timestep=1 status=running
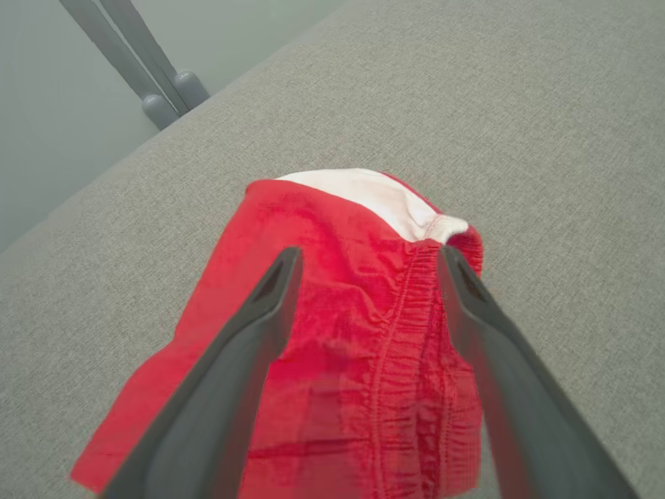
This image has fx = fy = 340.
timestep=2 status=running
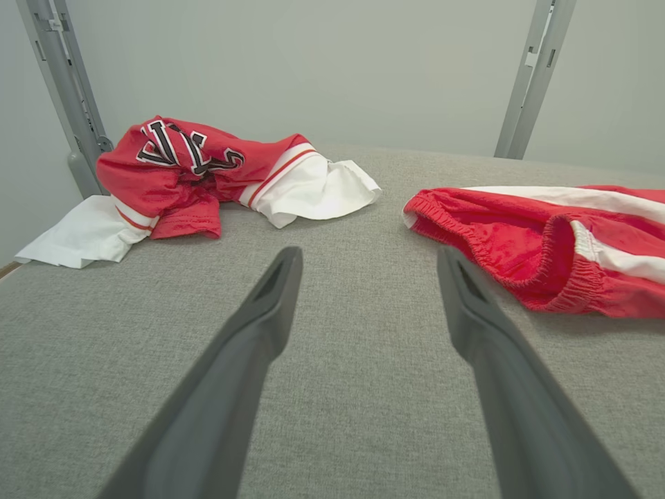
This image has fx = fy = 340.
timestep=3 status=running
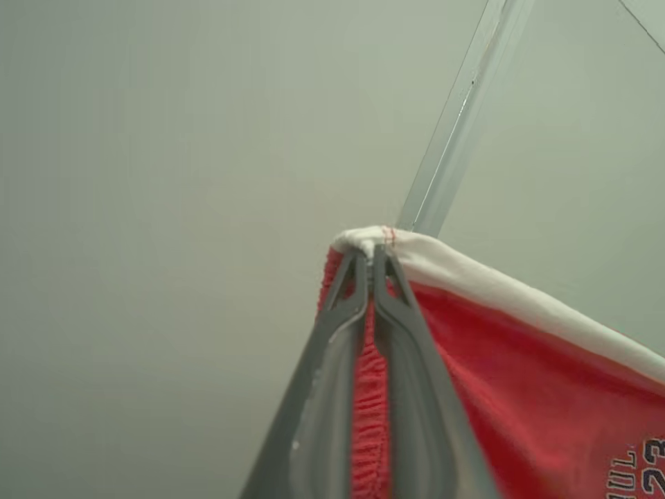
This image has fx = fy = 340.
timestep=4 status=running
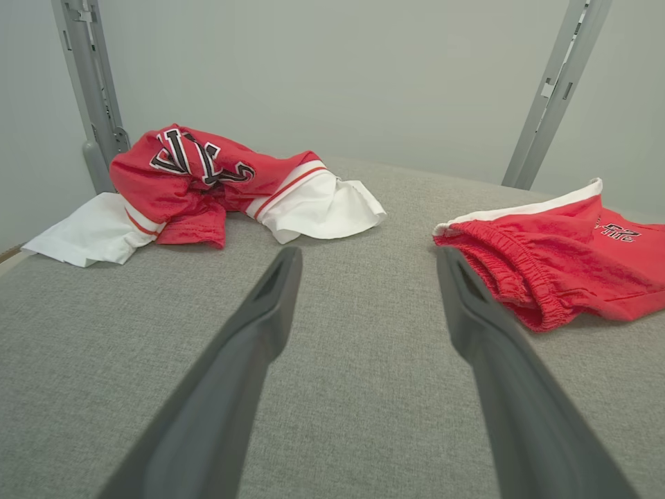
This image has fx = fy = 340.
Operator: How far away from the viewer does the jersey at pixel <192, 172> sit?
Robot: Roughly 29.9 centimetres.
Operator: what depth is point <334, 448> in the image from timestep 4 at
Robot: Roughly 19.4 centimetres.
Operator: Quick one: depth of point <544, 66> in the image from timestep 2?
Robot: Roughly 67.1 centimetres.
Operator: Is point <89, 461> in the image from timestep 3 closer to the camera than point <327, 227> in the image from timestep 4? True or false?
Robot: False.
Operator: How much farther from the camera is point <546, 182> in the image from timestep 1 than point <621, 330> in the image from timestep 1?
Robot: Roughly 4.2 centimetres.
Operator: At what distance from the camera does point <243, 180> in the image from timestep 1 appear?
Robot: Roughly 27.7 centimetres.
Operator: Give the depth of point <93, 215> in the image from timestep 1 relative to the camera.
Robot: Roughly 30.1 centimetres.
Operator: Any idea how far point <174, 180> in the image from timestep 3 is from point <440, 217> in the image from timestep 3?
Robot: Roughly 36.8 centimetres.
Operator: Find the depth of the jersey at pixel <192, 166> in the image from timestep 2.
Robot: Roughly 29.8 centimetres.
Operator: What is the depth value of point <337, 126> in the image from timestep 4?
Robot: Roughly 79.0 centimetres.
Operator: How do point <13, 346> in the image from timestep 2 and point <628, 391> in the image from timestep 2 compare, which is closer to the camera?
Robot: Point <628, 391> in the image from timestep 2.
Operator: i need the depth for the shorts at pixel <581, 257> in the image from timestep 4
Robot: Roughly 25.8 centimetres.
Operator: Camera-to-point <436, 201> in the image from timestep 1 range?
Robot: Roughly 23.7 centimetres.
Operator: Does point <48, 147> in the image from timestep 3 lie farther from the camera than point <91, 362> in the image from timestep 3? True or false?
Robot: False.
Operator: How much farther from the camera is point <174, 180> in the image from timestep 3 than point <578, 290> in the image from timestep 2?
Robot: 18.4 centimetres.
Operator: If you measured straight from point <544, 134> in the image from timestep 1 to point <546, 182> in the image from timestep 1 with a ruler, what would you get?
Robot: Roughly 4.7 centimetres.
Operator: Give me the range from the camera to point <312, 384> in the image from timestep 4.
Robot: Roughly 21.9 centimetres.
